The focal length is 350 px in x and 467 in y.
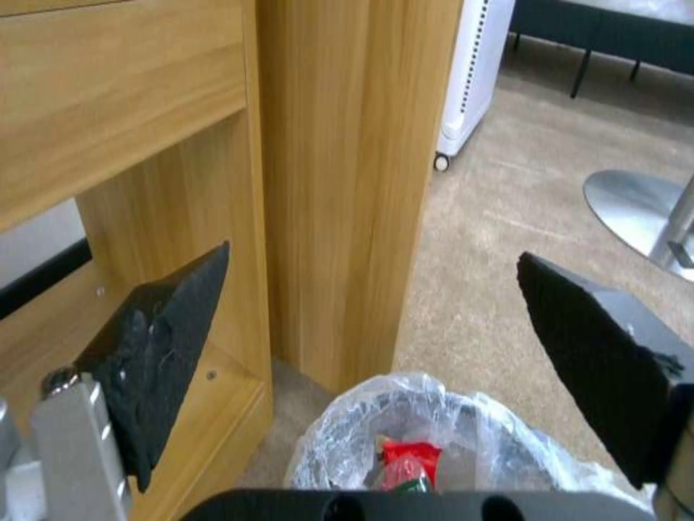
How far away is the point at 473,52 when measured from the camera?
3.367 ft

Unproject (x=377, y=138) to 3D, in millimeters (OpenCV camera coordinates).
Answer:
(38, -108, 409)

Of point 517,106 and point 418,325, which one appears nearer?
point 418,325

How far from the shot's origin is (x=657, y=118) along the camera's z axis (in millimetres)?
1682

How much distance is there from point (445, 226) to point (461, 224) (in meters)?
0.049

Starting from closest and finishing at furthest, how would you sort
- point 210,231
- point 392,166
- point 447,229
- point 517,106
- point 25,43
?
point 25,43 → point 392,166 → point 210,231 → point 447,229 → point 517,106

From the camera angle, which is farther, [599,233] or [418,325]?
[599,233]

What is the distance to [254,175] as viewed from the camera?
0.401 m

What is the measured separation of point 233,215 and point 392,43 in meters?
0.238

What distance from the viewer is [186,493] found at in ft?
1.383

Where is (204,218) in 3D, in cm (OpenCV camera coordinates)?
(-18.6, -4.3, 46.9)

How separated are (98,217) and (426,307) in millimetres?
647

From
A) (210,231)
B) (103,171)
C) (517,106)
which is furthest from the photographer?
(517,106)

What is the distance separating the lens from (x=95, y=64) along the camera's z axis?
0.770 ft

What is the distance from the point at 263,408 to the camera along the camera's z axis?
549mm

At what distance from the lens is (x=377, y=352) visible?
0.545m

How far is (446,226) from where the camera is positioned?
1002mm

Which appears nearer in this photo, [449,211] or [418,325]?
[418,325]

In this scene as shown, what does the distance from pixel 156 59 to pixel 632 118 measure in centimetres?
210.2

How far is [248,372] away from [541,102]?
1792 mm

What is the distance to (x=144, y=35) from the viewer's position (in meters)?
0.258

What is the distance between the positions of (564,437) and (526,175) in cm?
81.8

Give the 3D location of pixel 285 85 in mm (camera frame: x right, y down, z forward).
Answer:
(-73, -167, 442)
